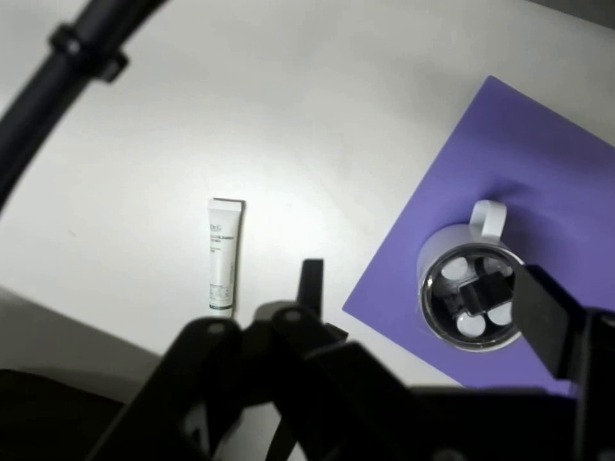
Checking: how far is the point at (527, 327) from the point at (373, 333) (inches)? No need to be exact.
It's about 13 inches.
Can you see whether the point at (595, 232) or the point at (6, 27) is farther from the camera?
Farther: the point at (6, 27)
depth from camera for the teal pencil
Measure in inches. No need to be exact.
I don't see any teal pencil in this image.
Point to the cup, then give the depth in inches.
(441, 249), 14 inches
